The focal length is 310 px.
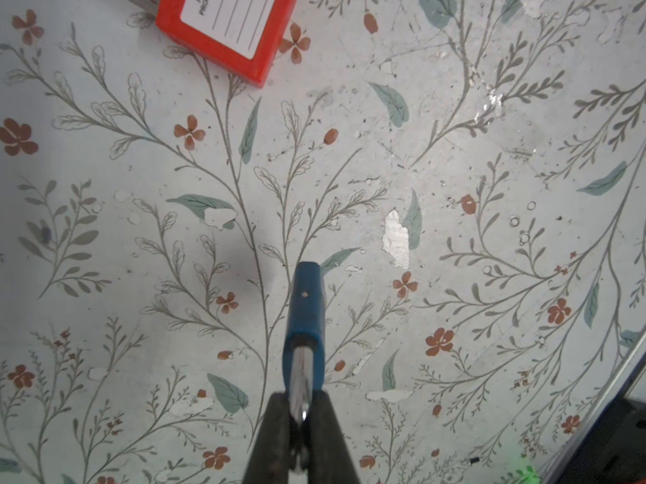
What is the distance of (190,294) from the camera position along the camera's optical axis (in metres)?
0.168

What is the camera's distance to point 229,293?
17.1cm

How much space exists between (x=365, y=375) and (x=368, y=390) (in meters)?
0.011

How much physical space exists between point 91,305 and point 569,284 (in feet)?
0.930

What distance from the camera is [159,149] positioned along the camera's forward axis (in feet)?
0.469

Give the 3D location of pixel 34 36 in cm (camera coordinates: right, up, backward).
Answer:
(-12.6, 8.5, -12.1)

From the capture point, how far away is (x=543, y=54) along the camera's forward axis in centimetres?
15.9

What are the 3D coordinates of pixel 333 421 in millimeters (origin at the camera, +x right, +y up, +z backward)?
(2, -43, -79)

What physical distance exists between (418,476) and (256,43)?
280 mm

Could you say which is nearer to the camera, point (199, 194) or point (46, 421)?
point (199, 194)

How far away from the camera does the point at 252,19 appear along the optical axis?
11.6 centimetres

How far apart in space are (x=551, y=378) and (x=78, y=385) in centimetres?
30.6

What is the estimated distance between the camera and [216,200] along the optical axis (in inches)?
6.09

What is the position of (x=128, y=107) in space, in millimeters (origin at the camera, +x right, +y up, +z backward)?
(-92, 59, -135)

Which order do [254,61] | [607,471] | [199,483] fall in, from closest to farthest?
1. [254,61]
2. [199,483]
3. [607,471]

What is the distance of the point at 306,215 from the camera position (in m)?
0.164

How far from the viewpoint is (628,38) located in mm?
163

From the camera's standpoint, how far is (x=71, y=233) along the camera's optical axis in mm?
148

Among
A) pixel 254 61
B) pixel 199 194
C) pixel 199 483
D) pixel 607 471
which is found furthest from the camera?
pixel 607 471

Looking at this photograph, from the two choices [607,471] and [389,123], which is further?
[607,471]

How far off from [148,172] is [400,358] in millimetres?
179

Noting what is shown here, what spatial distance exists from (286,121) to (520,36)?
120 millimetres

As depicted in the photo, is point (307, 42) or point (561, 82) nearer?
point (307, 42)
